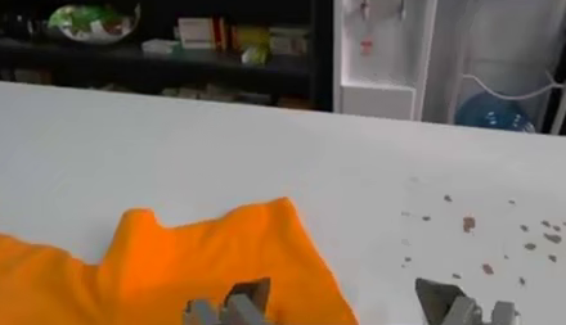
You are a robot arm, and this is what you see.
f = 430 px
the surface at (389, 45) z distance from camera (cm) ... 130.0
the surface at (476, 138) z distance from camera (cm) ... 39.1
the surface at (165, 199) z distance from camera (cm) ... 33.7
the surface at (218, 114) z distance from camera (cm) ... 45.6
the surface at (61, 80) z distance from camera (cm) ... 212.9
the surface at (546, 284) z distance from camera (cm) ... 23.9
